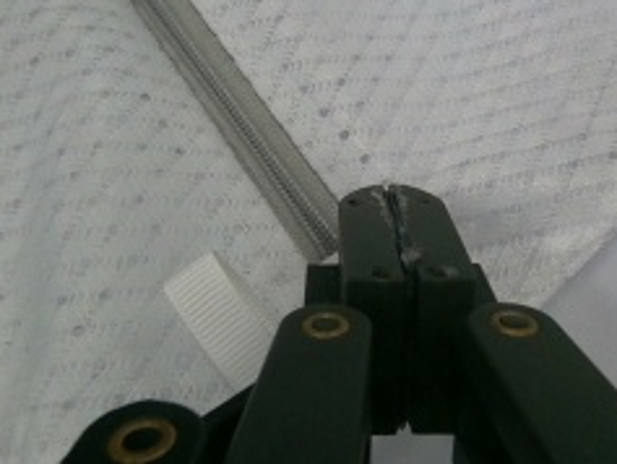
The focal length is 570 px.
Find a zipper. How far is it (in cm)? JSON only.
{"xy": [303, 199], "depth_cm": 10.8}
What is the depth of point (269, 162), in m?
0.11
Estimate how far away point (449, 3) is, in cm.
13.6
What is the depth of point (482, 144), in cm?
12.0
